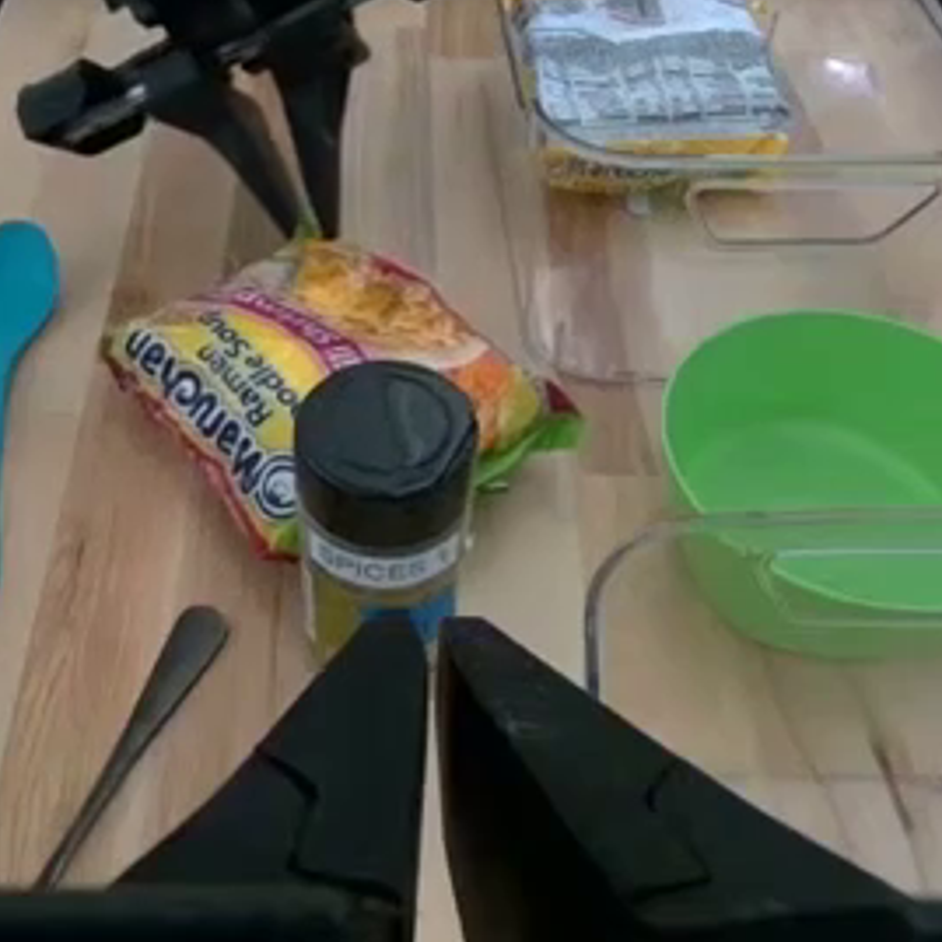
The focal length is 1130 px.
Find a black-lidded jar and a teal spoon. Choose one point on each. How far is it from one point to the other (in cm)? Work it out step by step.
Black-lidded jar: pixel (383, 421), depth ≈ 27.2 cm
Teal spoon: pixel (12, 271), depth ≈ 45.4 cm
Gap across the image ≈ 15.5 cm
Depth gap = 45.4 - 27.2 = 18.2 cm
Distance = √(gap across the image² + depth gap²) = √(15.5² + 18.2²) = 23.9 cm
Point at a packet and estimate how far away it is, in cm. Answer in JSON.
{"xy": [222, 358], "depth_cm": 37.7}
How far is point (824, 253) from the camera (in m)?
0.467
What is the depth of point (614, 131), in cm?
47.8
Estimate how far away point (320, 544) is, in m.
0.290
